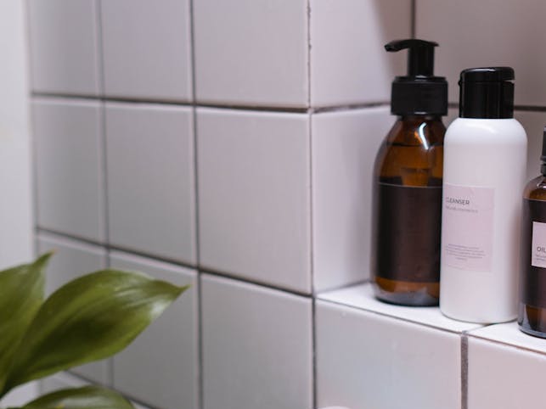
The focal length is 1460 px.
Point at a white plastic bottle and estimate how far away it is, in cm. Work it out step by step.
Pixel: (482, 200)
Edges: (478, 322), (488, 69)
Apparent span = √((488 − 478)² + (322 − 69)²) = 253 px
True span ≈ 13.6 cm
Distance from the camera = focal length × true span / apparent span = 1460 × 13.6 / 253 = 78.5 cm
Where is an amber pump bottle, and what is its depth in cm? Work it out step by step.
Pixel: (409, 184)
Edges: (402, 303), (419, 39)
Apparent span = √((419 − 402)² + (303 − 39)²) = 265 px
True span ≈ 14.9 cm
Distance from the camera = focal length × true span / apparent span = 1460 × 14.9 / 265 = 82.1 cm
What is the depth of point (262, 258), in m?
0.881
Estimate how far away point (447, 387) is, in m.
0.800
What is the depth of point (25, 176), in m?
1.080
